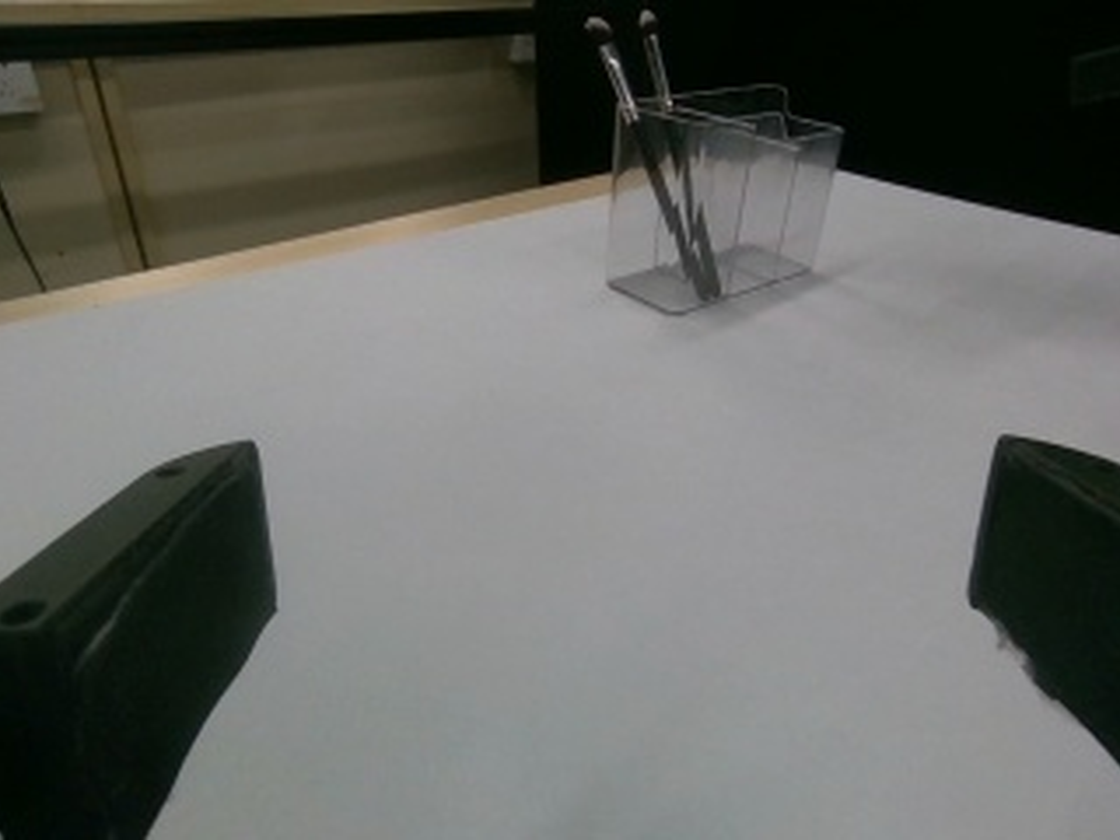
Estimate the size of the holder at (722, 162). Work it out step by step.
Physical span ≈ 12.2 cm
Opposite edges: (726, 89), (726, 295)
Apparent span = 295 − 89 = 206 px
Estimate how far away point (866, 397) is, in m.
0.343
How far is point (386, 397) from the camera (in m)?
0.330
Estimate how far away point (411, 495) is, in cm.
27.3
